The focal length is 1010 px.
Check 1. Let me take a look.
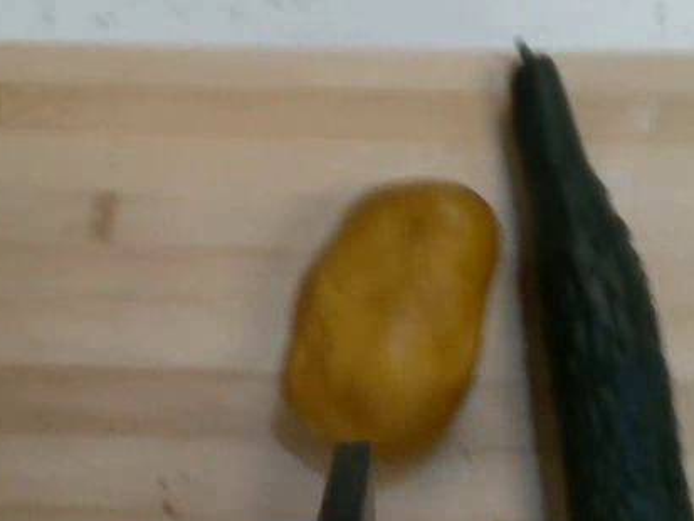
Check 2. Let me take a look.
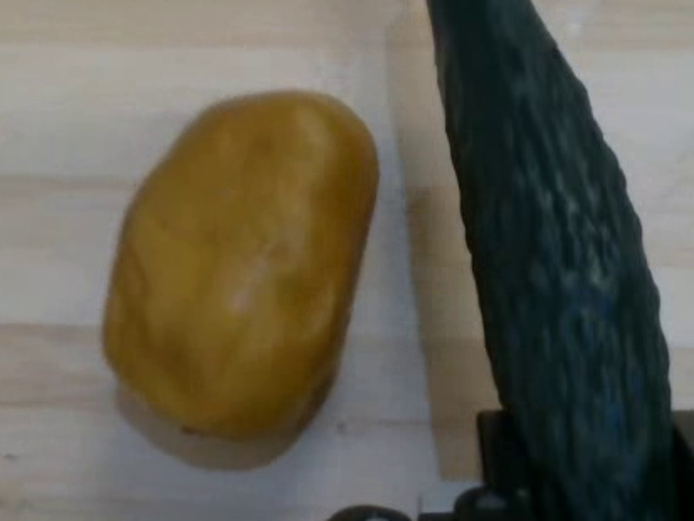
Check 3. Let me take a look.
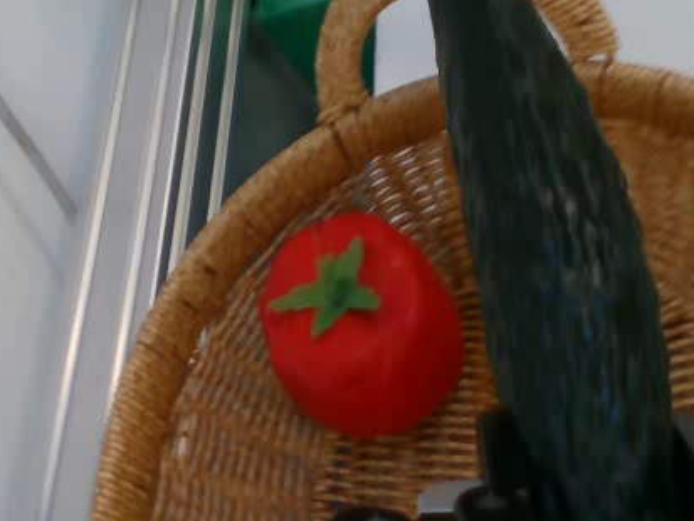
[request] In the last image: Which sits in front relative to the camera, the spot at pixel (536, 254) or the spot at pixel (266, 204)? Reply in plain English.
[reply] Of the spot at pixel (536, 254) and the spot at pixel (266, 204), the lower depth value goes to the spot at pixel (536, 254).
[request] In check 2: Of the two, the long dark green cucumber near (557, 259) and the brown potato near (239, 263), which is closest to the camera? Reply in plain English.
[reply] Measured from the camera, the closer of the long dark green cucumber near (557, 259) and the brown potato near (239, 263) is the long dark green cucumber.
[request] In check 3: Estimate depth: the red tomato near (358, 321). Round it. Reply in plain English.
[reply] The z-distance from the camera to the red tomato near (358, 321) is 34 cm.
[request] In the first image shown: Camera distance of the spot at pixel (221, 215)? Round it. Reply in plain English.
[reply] The distance from the camera to the spot at pixel (221, 215) is 37 cm.
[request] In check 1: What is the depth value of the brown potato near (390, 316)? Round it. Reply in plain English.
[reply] In camera coordinates, the brown potato near (390, 316) has a depth of 29 cm.
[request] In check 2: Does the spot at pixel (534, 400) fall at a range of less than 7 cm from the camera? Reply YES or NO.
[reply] NO
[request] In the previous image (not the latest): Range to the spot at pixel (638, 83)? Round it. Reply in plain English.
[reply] The camera is separated from the spot at pixel (638, 83) by 31 cm.
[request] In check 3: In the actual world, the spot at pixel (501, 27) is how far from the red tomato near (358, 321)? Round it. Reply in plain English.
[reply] The spot at pixel (501, 27) and the red tomato near (358, 321) sit about 19 cm from each other.
